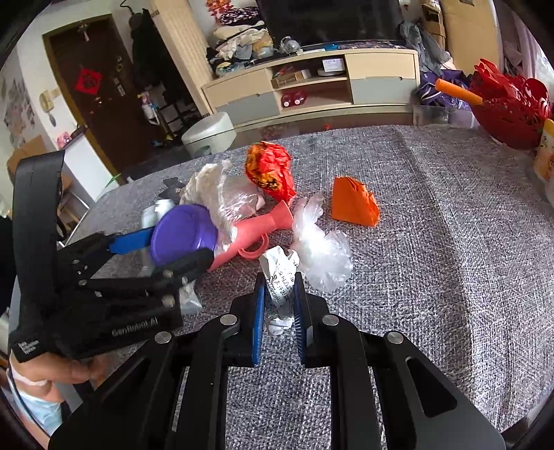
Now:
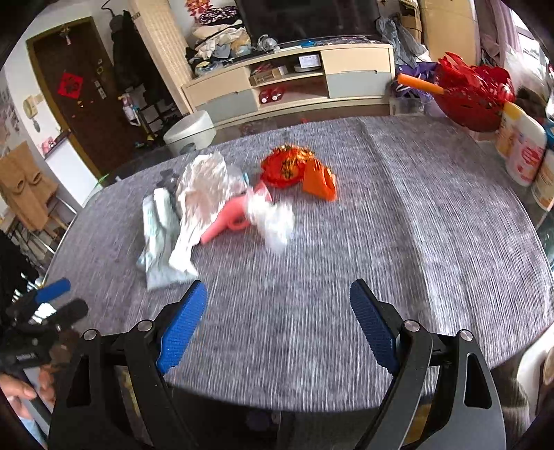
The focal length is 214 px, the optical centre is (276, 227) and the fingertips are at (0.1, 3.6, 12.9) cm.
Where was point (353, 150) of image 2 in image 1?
[391, 165]
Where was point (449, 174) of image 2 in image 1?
[496, 200]
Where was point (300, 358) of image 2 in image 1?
[316, 429]
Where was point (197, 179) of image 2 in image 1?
[202, 193]
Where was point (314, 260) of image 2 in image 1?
[345, 308]
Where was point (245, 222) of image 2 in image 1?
[260, 250]
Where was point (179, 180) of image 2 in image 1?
[182, 192]
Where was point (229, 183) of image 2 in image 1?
[241, 201]
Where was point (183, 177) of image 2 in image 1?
[186, 189]
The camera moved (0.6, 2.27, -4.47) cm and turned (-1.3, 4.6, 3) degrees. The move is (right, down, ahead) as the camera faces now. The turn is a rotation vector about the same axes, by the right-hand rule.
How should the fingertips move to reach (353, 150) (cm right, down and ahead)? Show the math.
In image 1: (391, 165)
Lens distortion: too large to triangulate
Depth ≈ 27.2 cm
Right of the camera ≈ 10.8 cm
Down from the camera ≈ -10.9 cm
From the fingertips = (right, down, depth) − fingertips = (10.8, -10.9, 27.2) − (0.1, 3.6, 12.9) = (10.7, -14.5, 14.3) cm
Between the fingers? no
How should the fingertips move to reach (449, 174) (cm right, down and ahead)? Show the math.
In image 1: (496, 200)
Lens distortion: too large to triangulate
Depth ≈ 19.8 cm
Right of the camera ≈ 22.0 cm
Down from the camera ≈ -6.8 cm
From the fingertips = (right, down, depth) − fingertips = (22.0, -6.8, 19.8) − (0.1, 3.6, 12.9) = (21.9, -10.4, 6.9) cm
Between the fingers? no
